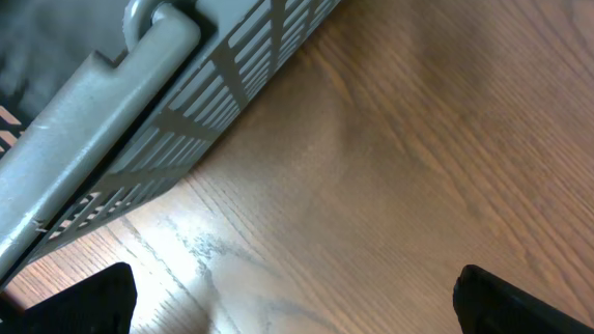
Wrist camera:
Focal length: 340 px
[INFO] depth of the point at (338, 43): 13.9 inches
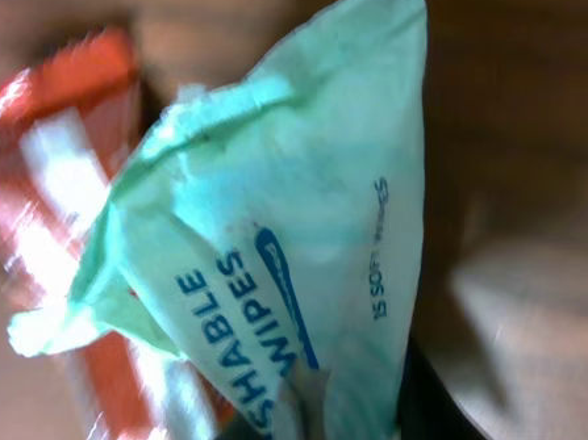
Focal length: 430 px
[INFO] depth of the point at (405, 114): 2.9 inches
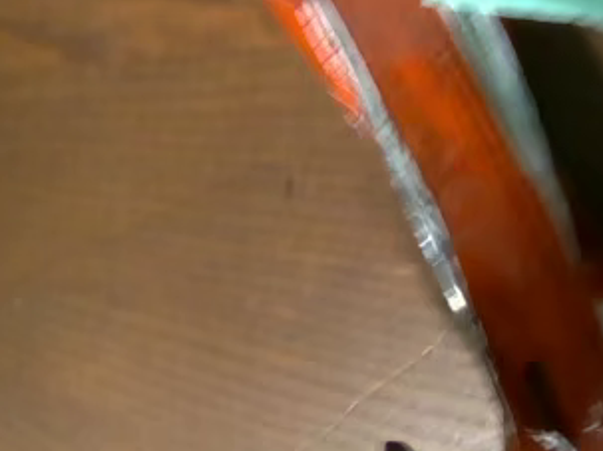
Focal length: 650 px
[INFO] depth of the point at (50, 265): 8.2 inches
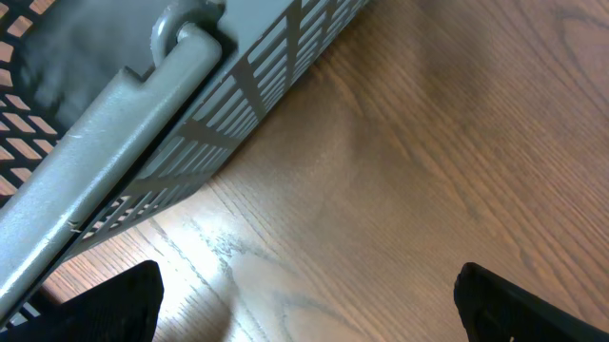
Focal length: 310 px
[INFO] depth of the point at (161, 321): 13.5 inches
